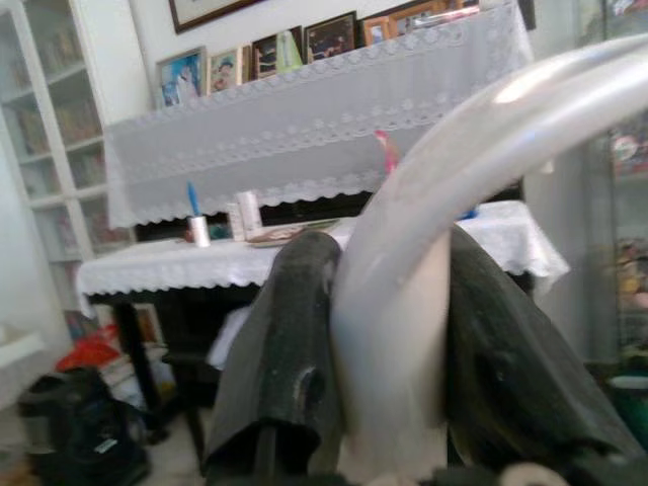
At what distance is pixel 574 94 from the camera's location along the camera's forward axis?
7.9 cm

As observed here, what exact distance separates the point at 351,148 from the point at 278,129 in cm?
23.7

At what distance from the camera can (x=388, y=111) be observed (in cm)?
110.1

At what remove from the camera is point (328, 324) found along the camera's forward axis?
0.068 metres

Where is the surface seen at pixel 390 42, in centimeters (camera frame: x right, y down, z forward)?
(16.9, -50.3, 105.1)

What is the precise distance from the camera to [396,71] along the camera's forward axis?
3.497 ft

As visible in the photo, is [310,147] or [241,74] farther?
[241,74]

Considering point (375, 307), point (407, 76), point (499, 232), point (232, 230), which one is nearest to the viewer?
point (375, 307)

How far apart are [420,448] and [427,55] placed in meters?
1.103

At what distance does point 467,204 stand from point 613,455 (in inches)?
1.98

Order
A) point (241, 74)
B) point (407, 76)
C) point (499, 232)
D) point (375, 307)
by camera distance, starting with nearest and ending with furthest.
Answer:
point (375, 307)
point (499, 232)
point (407, 76)
point (241, 74)

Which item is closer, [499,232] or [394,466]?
[394,466]

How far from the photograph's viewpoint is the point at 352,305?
0.214ft

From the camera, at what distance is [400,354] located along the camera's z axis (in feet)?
0.215

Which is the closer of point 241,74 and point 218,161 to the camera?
point 218,161

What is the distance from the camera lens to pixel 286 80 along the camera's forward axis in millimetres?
1194

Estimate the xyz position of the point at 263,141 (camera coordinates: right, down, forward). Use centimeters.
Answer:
(-18.7, -29.7, 126.3)

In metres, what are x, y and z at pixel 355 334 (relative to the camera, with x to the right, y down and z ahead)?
(0.005, 0.016, 0.066)

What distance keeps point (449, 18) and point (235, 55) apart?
85.7cm

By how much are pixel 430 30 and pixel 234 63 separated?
2.760 feet

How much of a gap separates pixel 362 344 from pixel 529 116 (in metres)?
0.056

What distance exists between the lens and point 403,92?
107.2 cm

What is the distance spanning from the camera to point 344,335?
0.219 ft
